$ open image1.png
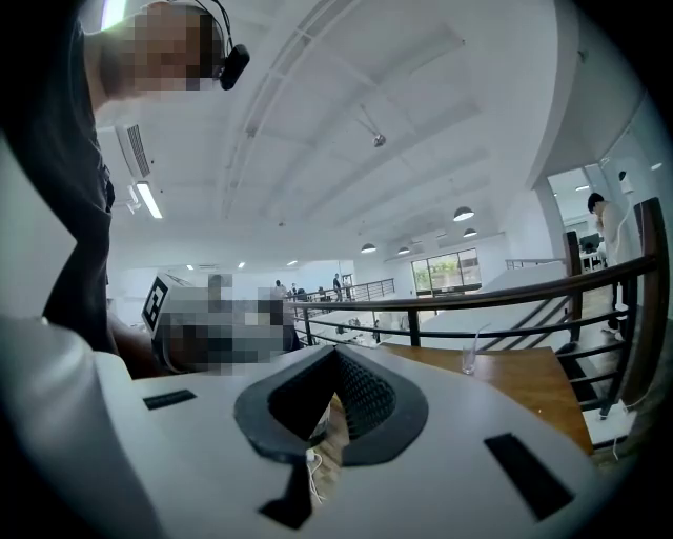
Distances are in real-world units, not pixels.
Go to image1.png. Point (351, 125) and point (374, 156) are ninety-eight centimetres apart.
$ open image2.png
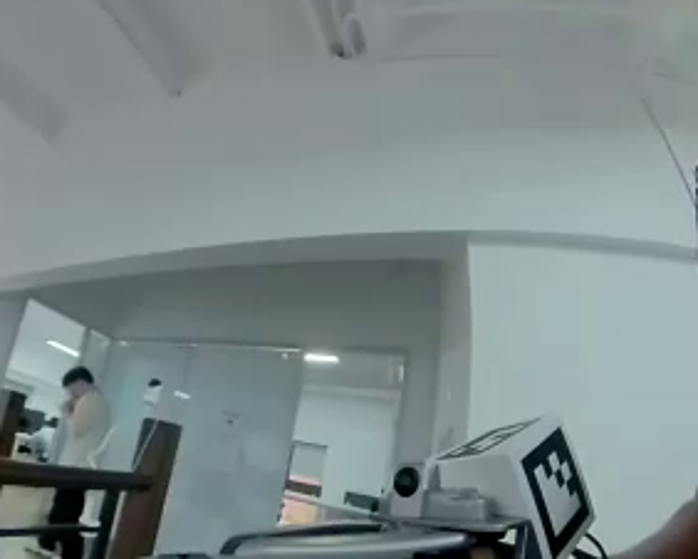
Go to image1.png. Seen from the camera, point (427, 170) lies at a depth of three hundred thirty-seven centimetres.
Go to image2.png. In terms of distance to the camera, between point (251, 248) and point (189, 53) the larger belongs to point (189, 53).
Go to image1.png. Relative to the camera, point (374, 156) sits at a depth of two hundred ninety-seven centimetres.
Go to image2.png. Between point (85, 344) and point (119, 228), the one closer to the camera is point (119, 228).
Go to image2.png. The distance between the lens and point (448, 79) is two hundred two centimetres.
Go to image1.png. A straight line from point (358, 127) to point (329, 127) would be fifty-one centimetres long.
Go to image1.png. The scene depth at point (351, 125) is two hundred eighteen centimetres.
